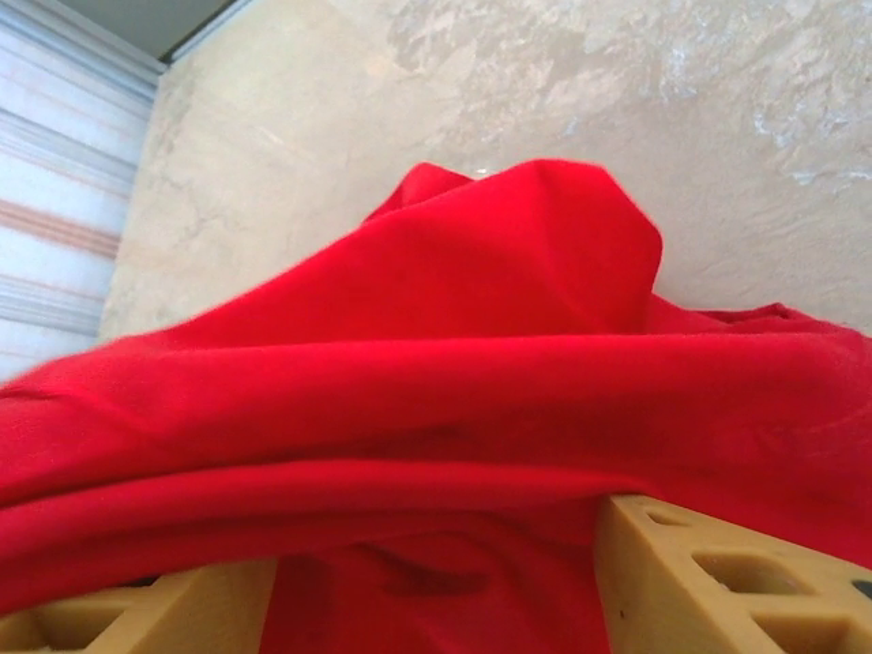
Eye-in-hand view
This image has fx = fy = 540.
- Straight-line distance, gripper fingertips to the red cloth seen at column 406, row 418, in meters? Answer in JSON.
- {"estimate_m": 0.026}
